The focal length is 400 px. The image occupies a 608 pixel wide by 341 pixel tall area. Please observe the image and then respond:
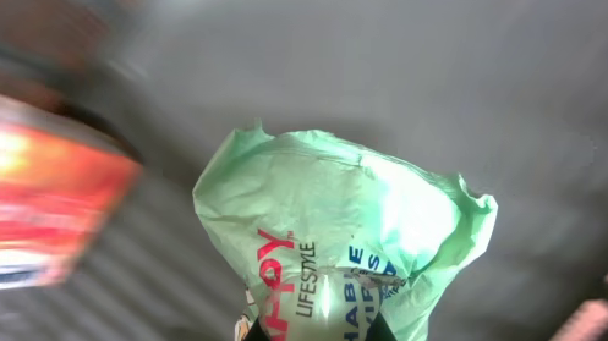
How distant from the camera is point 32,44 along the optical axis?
0.491ft

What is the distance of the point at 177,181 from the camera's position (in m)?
0.190

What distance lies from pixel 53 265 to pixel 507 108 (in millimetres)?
214

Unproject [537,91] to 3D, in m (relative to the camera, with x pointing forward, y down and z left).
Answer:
(0.175, -0.036, -0.105)

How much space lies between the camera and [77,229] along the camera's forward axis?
17.4cm

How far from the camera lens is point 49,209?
160mm

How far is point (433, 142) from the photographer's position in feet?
0.590

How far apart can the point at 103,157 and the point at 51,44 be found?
4.6 centimetres

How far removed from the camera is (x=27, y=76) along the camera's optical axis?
0.512 feet

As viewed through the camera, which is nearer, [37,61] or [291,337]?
[291,337]

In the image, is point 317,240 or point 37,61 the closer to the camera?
point 317,240

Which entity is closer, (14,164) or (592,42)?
(14,164)

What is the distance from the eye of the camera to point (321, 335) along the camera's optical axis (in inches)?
2.61

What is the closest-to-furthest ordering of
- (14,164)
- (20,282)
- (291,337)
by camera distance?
1. (291,337)
2. (14,164)
3. (20,282)

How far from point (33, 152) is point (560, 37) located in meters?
0.220

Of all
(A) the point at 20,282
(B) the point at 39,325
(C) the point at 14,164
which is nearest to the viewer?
(C) the point at 14,164

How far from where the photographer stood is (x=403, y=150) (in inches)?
7.12

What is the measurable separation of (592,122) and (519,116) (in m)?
0.032

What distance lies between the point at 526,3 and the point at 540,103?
0.045 m

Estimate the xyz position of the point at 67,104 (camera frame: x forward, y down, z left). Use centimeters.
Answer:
(17.9, -2.9, 10.4)

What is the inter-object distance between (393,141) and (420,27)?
0.053m

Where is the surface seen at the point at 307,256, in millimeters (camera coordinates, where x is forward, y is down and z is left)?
(81, 18, -1)

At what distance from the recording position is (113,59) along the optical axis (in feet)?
0.601
